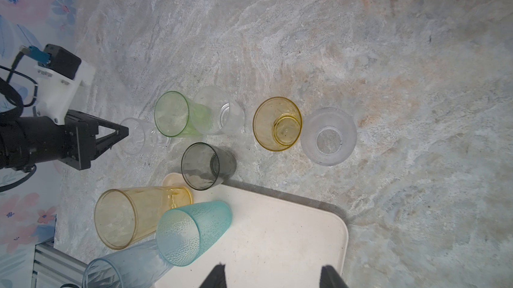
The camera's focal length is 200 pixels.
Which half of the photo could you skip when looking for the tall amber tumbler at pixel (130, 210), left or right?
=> Right
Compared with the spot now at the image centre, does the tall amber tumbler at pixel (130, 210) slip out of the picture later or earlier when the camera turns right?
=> Earlier
